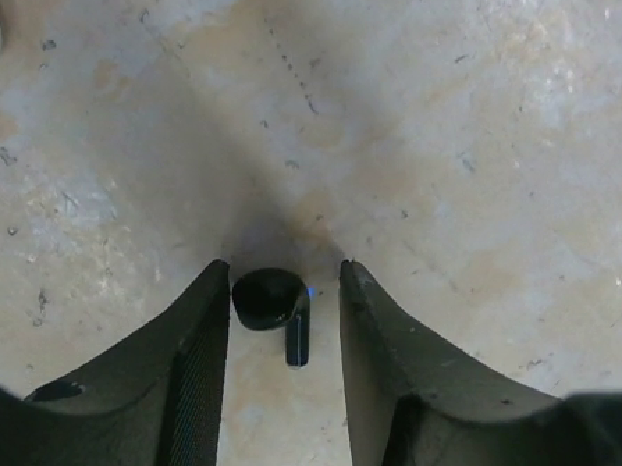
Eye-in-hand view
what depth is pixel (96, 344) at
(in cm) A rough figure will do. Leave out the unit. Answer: 16
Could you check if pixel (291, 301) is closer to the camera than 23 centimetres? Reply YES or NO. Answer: YES
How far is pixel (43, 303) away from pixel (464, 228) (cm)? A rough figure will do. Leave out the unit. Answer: 11
